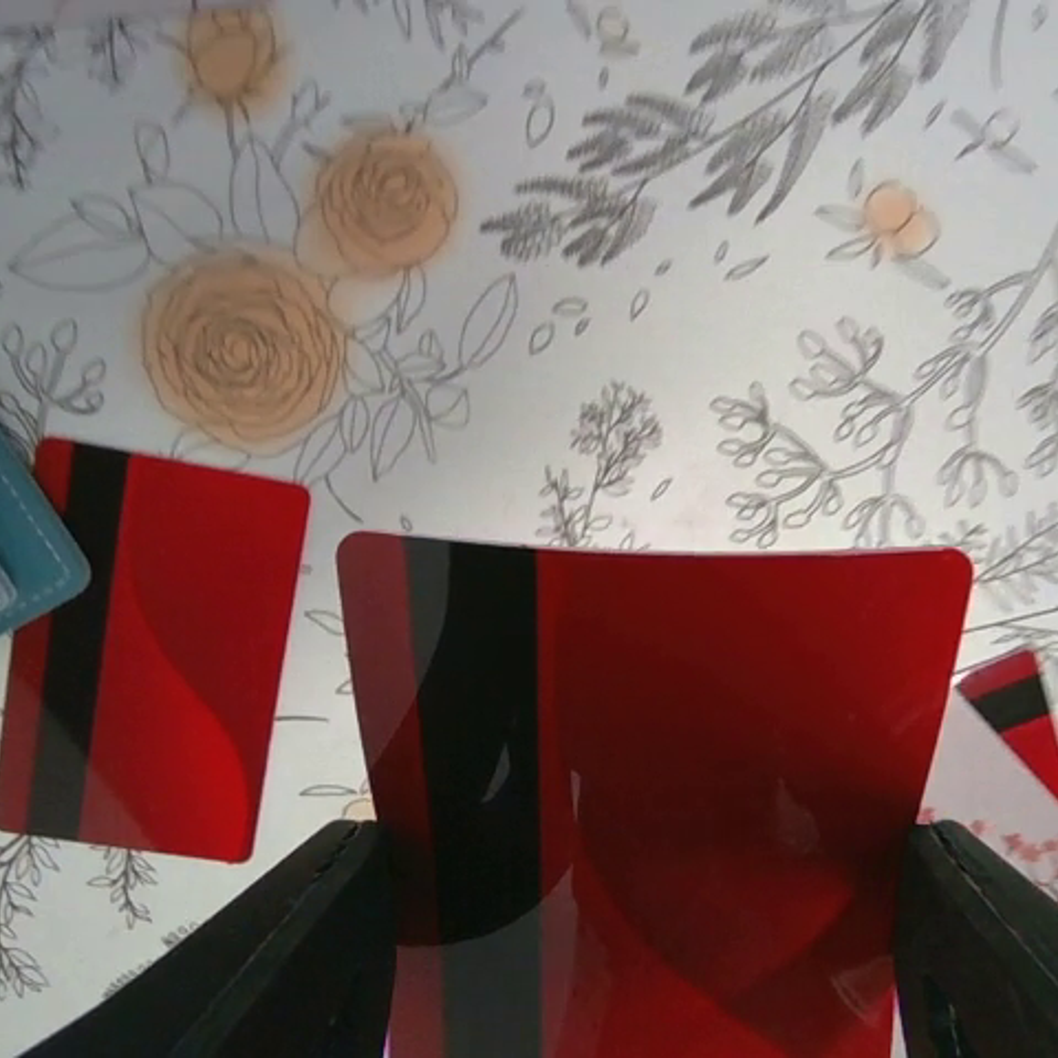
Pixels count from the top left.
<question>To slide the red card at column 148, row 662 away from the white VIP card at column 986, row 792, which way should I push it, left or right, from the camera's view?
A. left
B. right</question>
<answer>A</answer>
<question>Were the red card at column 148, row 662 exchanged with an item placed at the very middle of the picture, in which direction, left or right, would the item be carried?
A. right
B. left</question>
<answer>B</answer>
